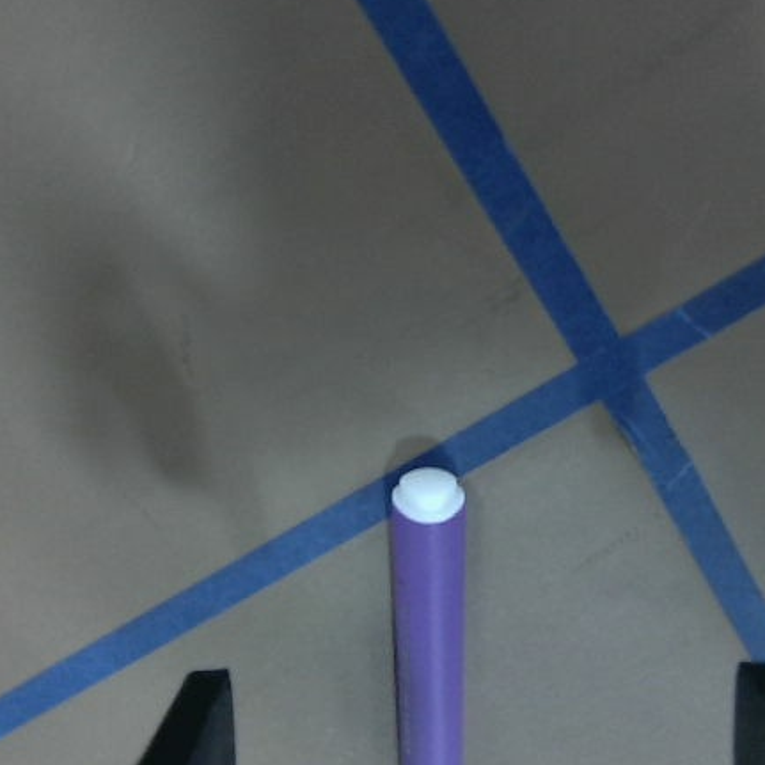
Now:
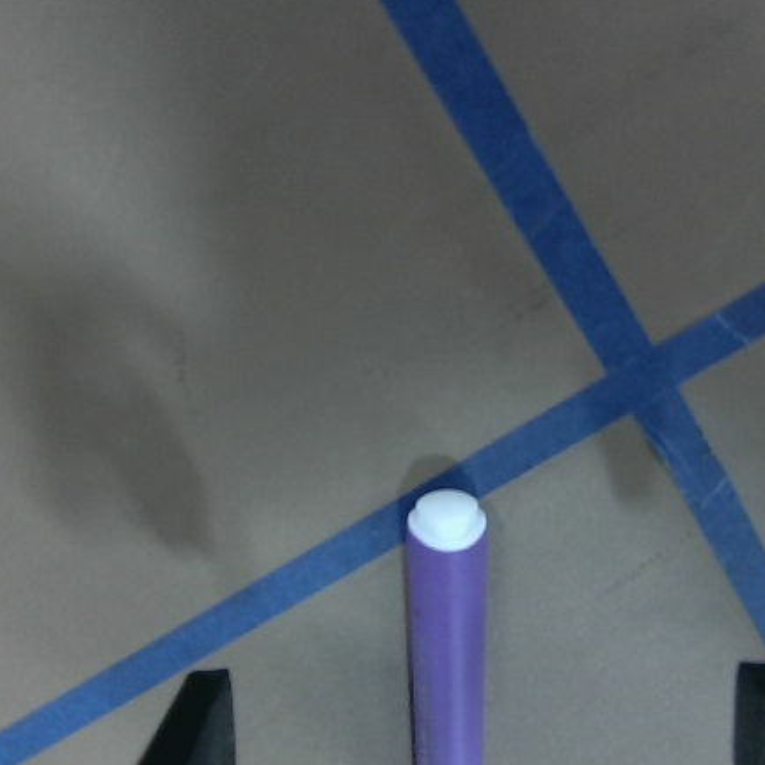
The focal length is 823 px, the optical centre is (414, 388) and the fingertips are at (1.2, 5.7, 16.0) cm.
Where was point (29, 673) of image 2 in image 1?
[42, 635]
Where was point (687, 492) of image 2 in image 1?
[654, 475]
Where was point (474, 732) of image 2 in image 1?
[453, 700]
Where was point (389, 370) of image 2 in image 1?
[376, 355]
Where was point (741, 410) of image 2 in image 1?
[702, 399]
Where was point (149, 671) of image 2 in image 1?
[152, 635]
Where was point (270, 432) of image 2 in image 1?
[269, 410]
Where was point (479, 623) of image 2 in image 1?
[457, 593]
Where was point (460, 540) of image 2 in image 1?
[440, 514]
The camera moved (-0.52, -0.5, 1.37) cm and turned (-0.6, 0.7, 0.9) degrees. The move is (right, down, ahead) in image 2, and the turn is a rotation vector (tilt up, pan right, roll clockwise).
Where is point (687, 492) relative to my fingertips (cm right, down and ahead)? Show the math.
Same point in image 1: (654, 475)
Lens distortion: small
Without the rotation = (654, 475) rotated by (0.6, -0.7, -0.9) degrees = (644, 462)
Disparity in x = 644 - 687 = -43 px
Pixels from centre = 644 - 414 = 230 px
Depth = (focal length * move right - pixels from centre * move ahead) / disparity = (823 * (-0.52) - 230 * 1.37) / (-43) = (-427.96 - 315.1) / (-43) = -743.06 / (-43) = 17.3 cm
Right of the camera = (x - centre x) * depth / focal length = (687 - 414) * 17.3 / 823 = 5.7 cm
Down from the camera = (y - centre y) * depth / focal length = (492 - 388) * 17.3 / 823 = 2.2 cm
Offset = (right, down, depth) - fingertips = (5.7, 2.2, 17.3) - (1.2, 5.7, 16.0) = (4.5, -3.5, 1.3) cm
Would closing now pinch that exact spot? no
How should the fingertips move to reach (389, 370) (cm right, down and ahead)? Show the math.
Same point in image 1: (376, 355)
Lens distortion: small
Without the rotation = (376, 355) rotated by (0.6, -0.7, -0.9) degrees = (365, 347)
Disparity in x = 365 - 389 = -24 px
Pixels from centre = 365 - 414 = -49 px
Depth = (focal length * move right - pixels from centre * move ahead) / disparity = (823 * (-0.52) - (-49) * 1.37) / (-24) = (-427.96 - (-67.13)) / (-24) = -360.83 / (-24) = 15.0 cm
Right of the camera = (x - centre x) * depth / focal length = (389 - 414) * 15.0 / 823 = -0.5 cm
Down from the camera = (y - centre y) * depth / focal length = (370 - 388) * 15.0 / 823 = -0.3 cm
Offset = (right, down, depth) - fingertips = (-0.5, -0.3, 15.0) - (1.2, 5.7, 16.0) = (-1.7, -6.0, -1.0) cm
Would closing now pinch that exact spot? no
